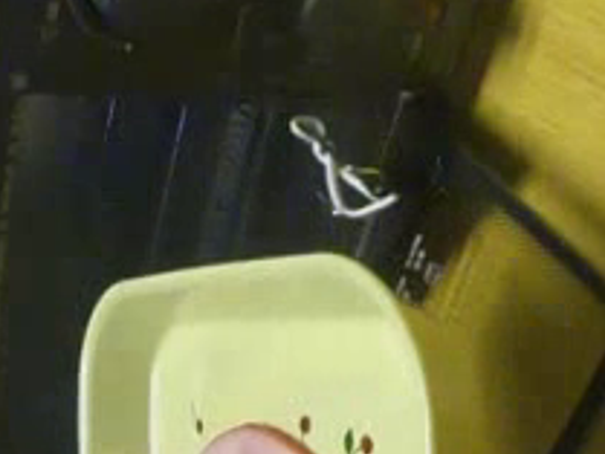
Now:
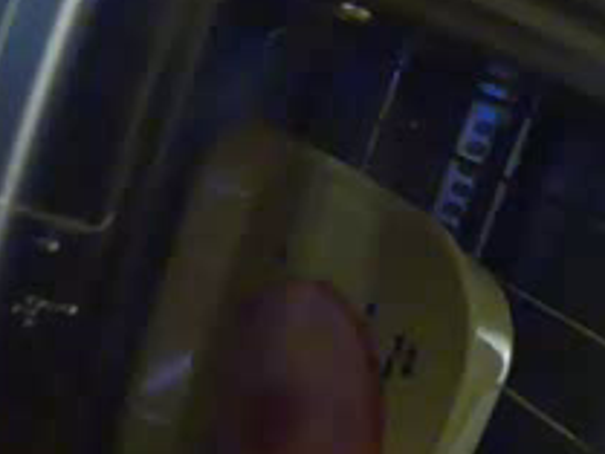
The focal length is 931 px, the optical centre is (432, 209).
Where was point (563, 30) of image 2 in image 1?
[183, 82]
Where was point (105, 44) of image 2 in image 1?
out of view
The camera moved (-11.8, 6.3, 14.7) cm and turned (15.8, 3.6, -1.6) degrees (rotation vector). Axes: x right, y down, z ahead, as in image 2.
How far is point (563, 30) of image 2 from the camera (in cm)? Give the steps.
In image 1: (183, 82)
Lens distortion: too large to triangulate
Depth by eye ≈ 14.0 cm
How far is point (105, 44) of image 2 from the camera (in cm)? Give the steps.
In image 1: out of view, so can't triangulate
Depth by eye ≈ 9.3 cm
